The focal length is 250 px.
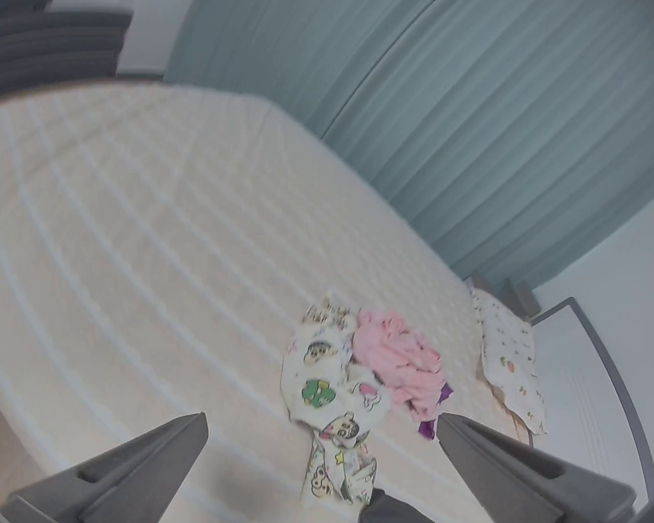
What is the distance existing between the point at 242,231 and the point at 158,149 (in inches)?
12.23

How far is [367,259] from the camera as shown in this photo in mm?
760

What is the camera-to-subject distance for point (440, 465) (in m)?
0.404

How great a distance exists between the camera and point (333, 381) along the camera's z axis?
315 mm

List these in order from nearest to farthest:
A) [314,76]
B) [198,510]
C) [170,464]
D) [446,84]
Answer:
[170,464] → [198,510] → [446,84] → [314,76]

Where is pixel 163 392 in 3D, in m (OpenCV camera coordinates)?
(-0.203, 0.156, 0.246)

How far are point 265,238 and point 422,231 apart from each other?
1.280 meters

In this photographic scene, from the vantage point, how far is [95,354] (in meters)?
0.220

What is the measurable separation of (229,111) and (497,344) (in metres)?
1.390

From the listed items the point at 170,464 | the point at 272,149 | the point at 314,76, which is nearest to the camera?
the point at 170,464

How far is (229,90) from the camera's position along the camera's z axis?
1.602m

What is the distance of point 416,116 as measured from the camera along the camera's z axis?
4.288 feet

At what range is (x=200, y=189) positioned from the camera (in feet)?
1.700

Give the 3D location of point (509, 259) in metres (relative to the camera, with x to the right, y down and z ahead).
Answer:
(1.192, -0.046, 1.436)

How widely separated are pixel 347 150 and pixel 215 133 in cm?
98.8

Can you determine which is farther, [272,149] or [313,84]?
[313,84]

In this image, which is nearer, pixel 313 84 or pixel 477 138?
pixel 477 138

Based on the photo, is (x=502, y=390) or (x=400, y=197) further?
(x=400, y=197)

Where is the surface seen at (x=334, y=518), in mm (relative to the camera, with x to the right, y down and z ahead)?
(14, 361, 242)

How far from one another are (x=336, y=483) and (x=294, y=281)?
0.369 meters

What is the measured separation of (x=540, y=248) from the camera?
4.343ft

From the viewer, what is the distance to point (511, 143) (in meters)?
1.161

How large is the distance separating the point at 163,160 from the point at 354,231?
58.3cm
